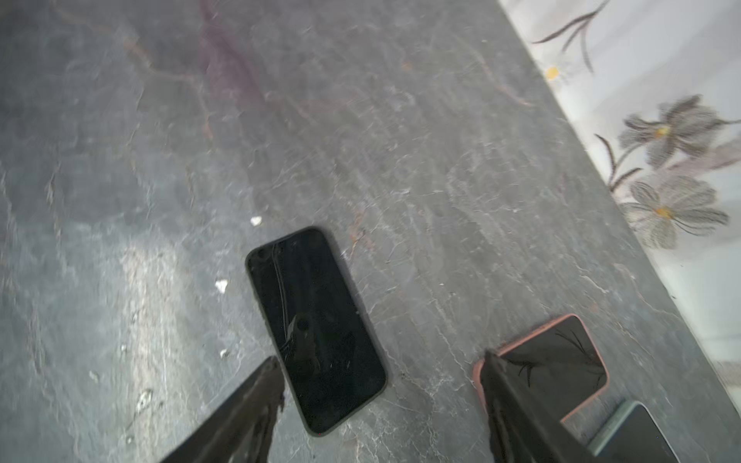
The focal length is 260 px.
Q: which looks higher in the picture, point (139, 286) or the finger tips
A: point (139, 286)
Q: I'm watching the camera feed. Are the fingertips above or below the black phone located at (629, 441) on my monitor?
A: above
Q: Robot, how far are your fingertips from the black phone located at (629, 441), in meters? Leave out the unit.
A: 0.338
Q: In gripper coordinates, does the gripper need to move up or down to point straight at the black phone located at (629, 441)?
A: down
